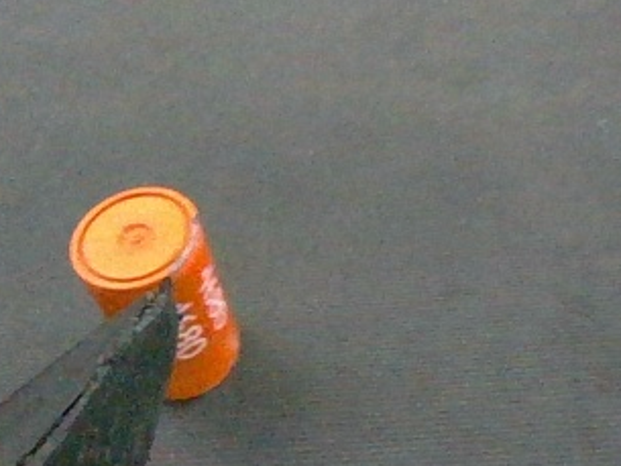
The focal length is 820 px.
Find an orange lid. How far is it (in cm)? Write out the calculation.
Pixel: (133, 239)
Endpoints: (72, 238), (188, 238)
Size in the image = 188 − 72 = 116 px
True size ≈ 4.1 cm
Depth = focal length × true size ÷ size in the image = 820 × 4.1 ÷ 116 = 29.0 cm
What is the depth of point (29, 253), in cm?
38.5
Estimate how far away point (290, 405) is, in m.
0.323
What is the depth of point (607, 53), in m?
0.491
